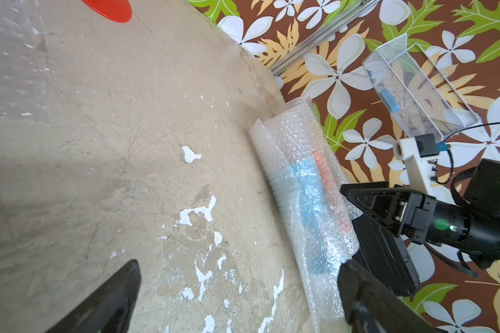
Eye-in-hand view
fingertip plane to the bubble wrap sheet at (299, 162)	0.239 m
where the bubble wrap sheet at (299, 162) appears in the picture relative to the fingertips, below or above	Above
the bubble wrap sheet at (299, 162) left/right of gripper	Right
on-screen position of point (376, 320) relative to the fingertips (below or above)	Below
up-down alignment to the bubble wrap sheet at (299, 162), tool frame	Down by 0.079 m
